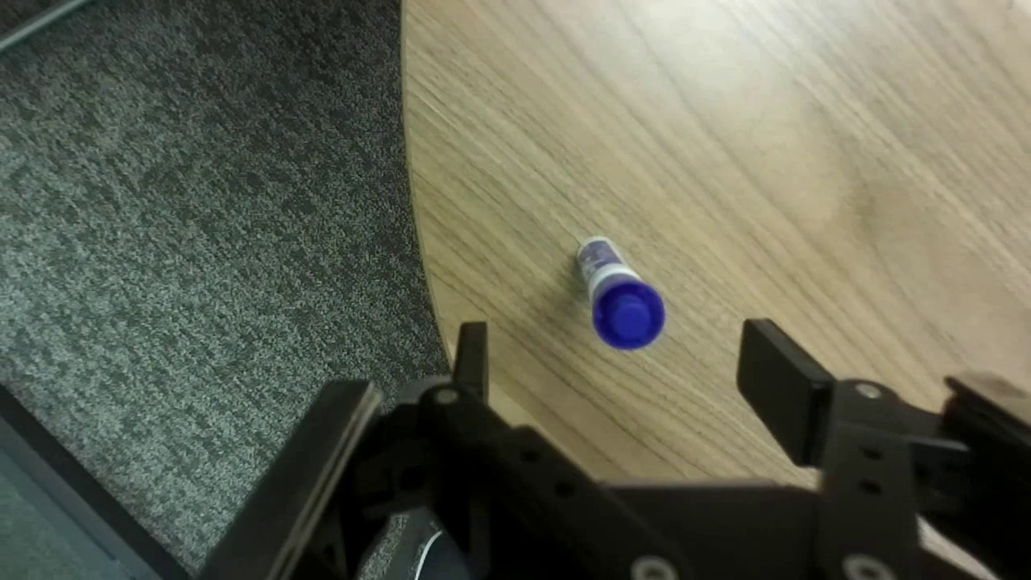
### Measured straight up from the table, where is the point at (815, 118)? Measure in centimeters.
0.0 cm

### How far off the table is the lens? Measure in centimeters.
26.0 cm

